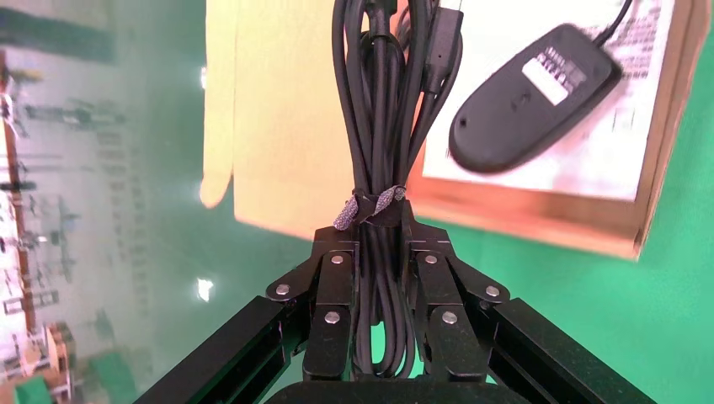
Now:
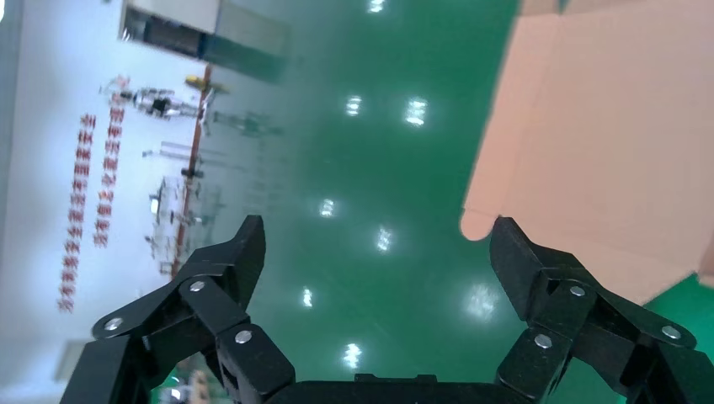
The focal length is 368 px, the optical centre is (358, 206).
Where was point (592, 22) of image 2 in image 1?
out of view
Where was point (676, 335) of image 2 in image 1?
on the gripper
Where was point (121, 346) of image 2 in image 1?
on the gripper
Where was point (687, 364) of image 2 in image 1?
on the gripper
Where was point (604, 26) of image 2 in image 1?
out of view
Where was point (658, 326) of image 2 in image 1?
on the gripper
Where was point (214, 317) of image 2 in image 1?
on the gripper
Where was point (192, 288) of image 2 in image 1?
on the gripper
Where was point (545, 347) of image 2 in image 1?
on the gripper
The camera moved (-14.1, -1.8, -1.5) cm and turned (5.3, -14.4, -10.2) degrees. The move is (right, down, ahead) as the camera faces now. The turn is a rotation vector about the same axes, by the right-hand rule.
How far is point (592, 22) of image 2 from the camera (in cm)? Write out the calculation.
Same point in image 1: out of view, so can't triangulate
Depth ≈ 32.6 cm
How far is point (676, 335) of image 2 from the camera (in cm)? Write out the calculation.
Same point in image 1: it moves with the camera, so can't triangulate
Depth ≈ 9.3 cm
